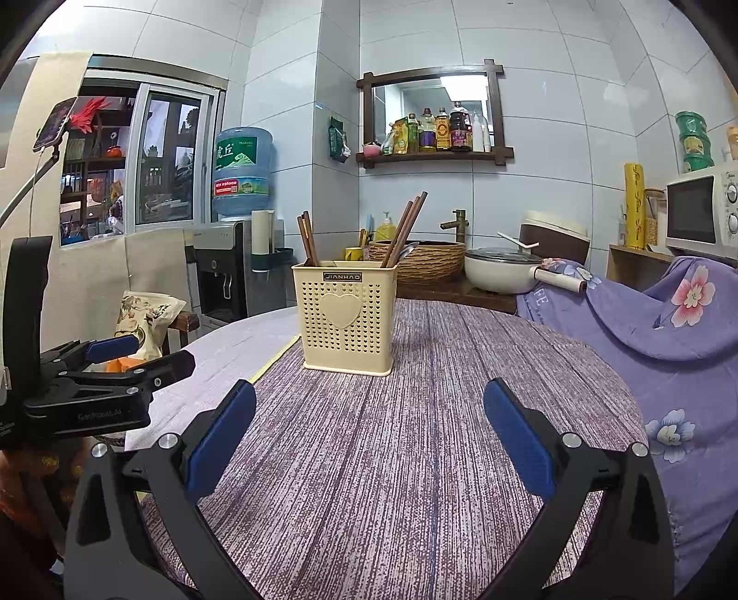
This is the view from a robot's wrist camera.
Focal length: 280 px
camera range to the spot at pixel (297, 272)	14.9 inches
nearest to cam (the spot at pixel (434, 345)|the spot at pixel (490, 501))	the spot at pixel (490, 501)
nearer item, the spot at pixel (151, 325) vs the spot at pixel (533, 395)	the spot at pixel (533, 395)
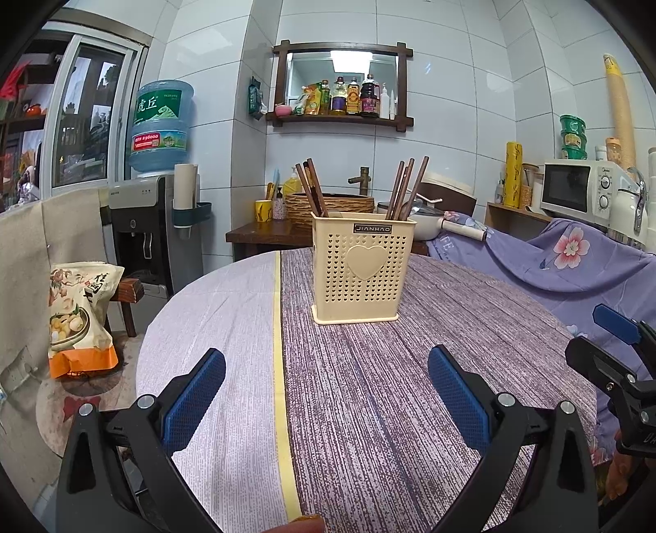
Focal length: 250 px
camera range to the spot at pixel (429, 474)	5.6 inches
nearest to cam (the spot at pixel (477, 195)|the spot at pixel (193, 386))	the spot at pixel (193, 386)
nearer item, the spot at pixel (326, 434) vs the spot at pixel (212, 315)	the spot at pixel (326, 434)
